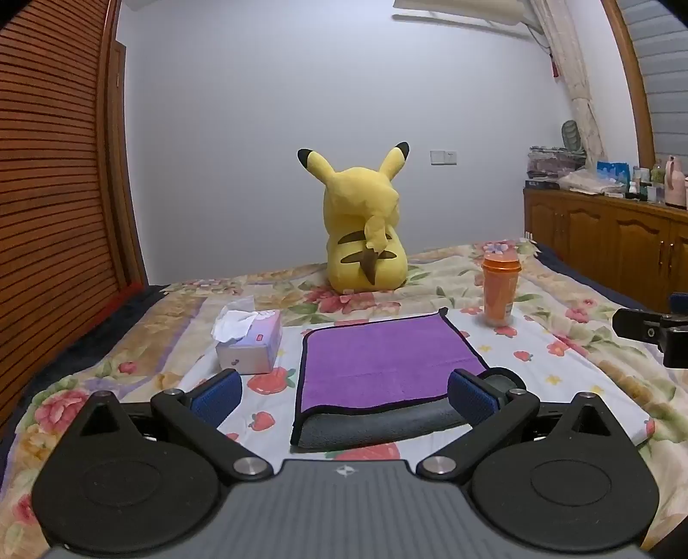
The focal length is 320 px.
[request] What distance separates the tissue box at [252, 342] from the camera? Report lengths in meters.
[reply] The tissue box at [252, 342] sits about 0.503 meters away.
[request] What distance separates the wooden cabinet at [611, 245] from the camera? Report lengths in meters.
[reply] The wooden cabinet at [611, 245] sits about 1.148 meters away.
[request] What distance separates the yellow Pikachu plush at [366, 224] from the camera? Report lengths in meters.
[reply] The yellow Pikachu plush at [366, 224] sits about 0.844 meters away.
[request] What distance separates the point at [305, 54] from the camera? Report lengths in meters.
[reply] The point at [305, 54] sits about 1.489 meters away.
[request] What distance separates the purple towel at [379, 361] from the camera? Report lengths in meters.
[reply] The purple towel at [379, 361] sits about 0.521 meters away.
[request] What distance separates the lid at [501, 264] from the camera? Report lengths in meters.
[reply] The lid at [501, 264] sits about 0.559 meters away.
